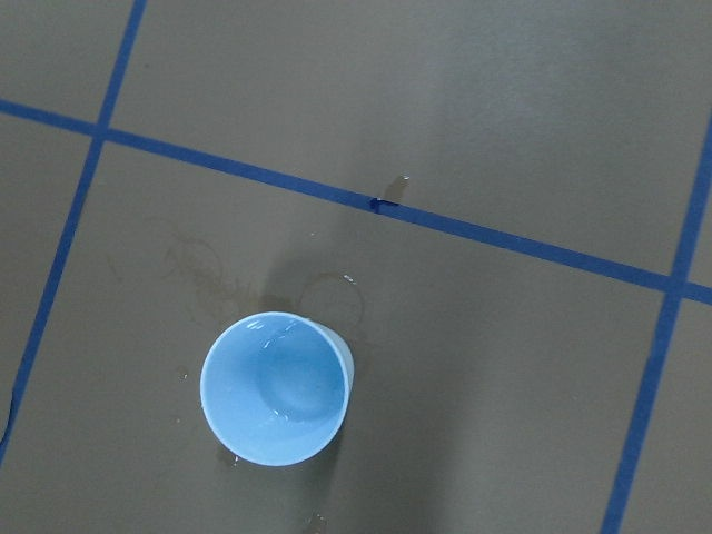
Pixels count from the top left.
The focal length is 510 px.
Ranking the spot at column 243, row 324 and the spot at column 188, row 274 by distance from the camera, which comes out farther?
The spot at column 188, row 274 is deeper.

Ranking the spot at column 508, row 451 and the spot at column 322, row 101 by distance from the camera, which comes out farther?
The spot at column 322, row 101 is deeper.

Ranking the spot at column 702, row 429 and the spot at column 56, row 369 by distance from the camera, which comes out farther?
The spot at column 56, row 369 is deeper.

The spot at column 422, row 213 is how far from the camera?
Maybe 32.7 cm.

